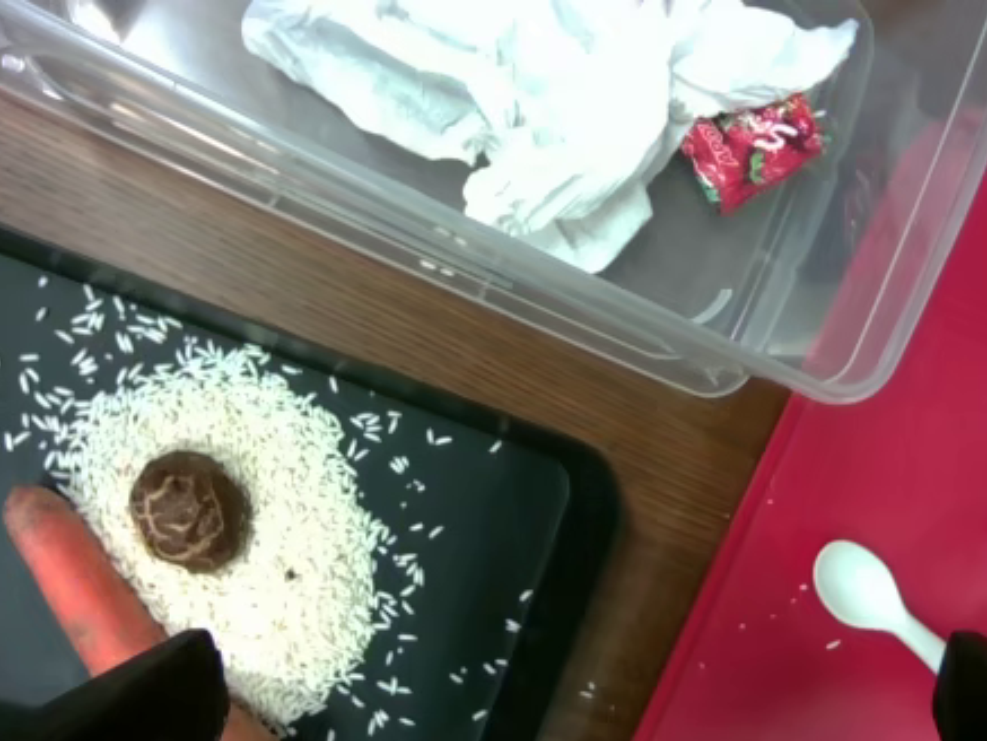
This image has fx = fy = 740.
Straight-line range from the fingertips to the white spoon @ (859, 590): 27.7 centimeters.
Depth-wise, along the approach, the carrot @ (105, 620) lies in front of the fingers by 12.0 centimeters.
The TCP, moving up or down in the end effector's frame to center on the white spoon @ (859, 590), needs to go 15.1 centimeters down.
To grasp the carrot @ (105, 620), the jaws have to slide left.
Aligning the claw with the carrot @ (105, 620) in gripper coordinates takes 16.4 centimeters left and 10.2 centimeters down.
